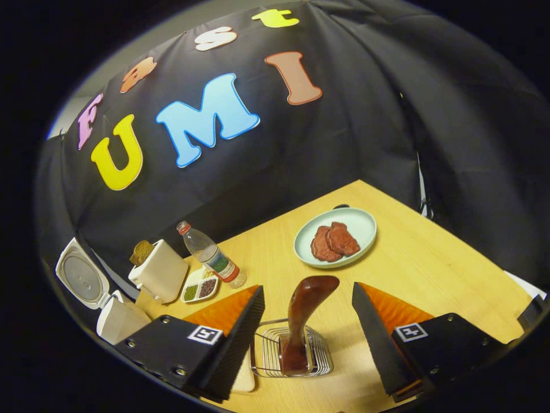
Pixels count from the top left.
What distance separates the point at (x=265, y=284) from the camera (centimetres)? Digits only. 40.5
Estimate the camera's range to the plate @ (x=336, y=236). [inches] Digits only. 15.5
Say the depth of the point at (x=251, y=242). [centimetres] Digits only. 61.1
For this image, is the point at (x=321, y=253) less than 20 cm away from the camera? no
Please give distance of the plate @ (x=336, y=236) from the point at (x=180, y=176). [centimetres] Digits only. 62.9
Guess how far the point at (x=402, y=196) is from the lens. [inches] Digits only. 25.8
